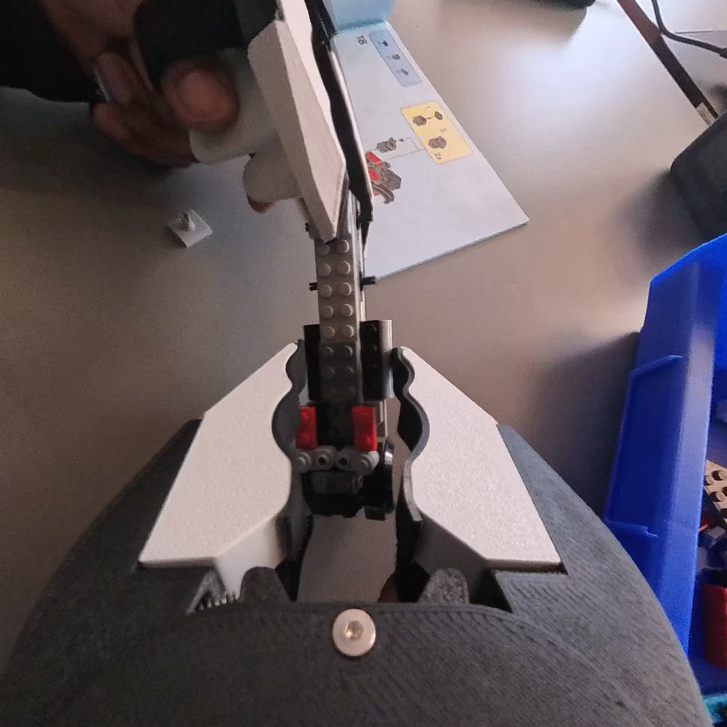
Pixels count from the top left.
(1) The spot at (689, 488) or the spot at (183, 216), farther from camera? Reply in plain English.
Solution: I think the spot at (183, 216).
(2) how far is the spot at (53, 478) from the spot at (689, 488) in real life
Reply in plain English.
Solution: Straight line: 0.251 m.
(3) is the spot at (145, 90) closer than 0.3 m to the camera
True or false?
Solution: True.
